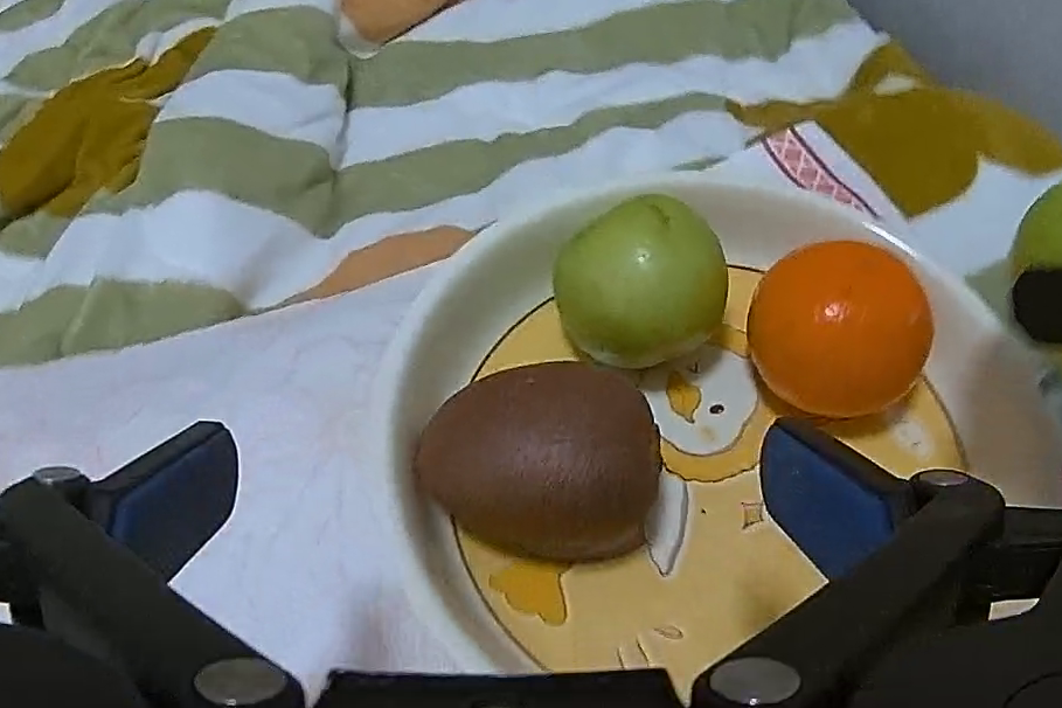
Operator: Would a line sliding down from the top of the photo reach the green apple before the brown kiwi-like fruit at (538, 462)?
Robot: yes
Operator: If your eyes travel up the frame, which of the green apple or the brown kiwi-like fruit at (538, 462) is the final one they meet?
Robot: the green apple
